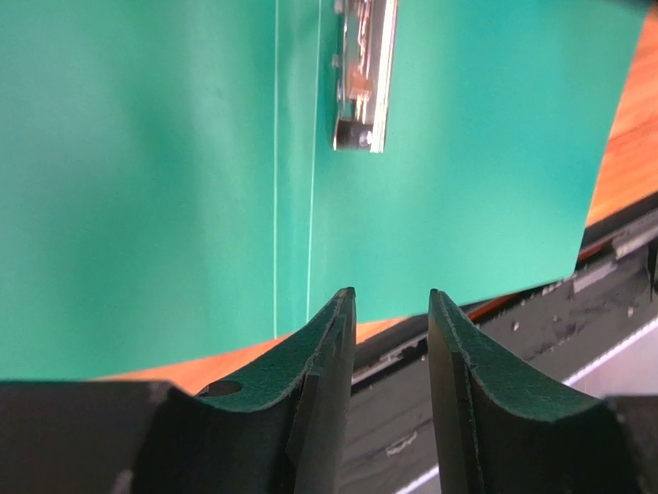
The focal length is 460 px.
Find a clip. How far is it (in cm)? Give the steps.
Position in the image: (365, 67)
Edges: (335, 64), (391, 67)
Apparent span = √((391 - 335)² + (67 - 64)²) = 56 px
Actual span ≈ 2.8 cm
Distance = focal length × actual span / apparent span = 460 × 2.8 / 56 = 23.0 cm
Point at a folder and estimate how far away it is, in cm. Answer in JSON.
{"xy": [146, 142], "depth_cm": 20.1}
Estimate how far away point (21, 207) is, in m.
0.19
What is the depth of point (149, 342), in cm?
23.4
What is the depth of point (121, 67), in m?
0.19
